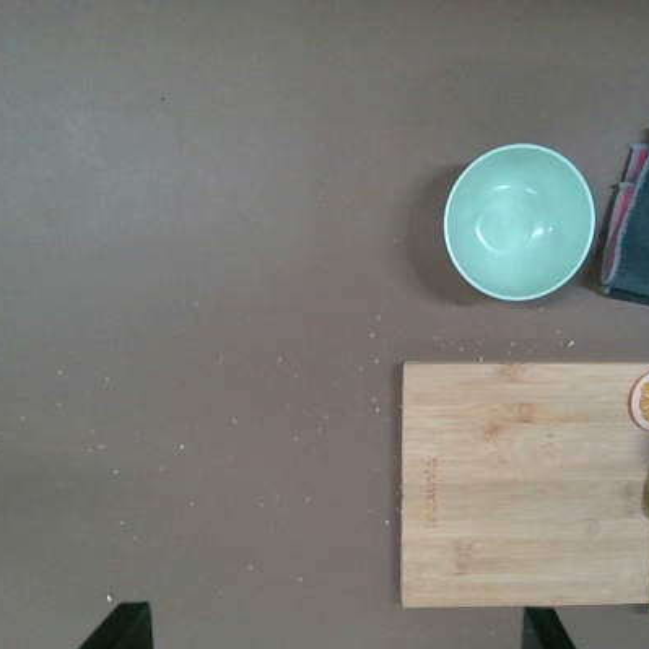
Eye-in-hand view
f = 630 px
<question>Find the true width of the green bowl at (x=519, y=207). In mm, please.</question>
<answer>117 millimetres.</answer>
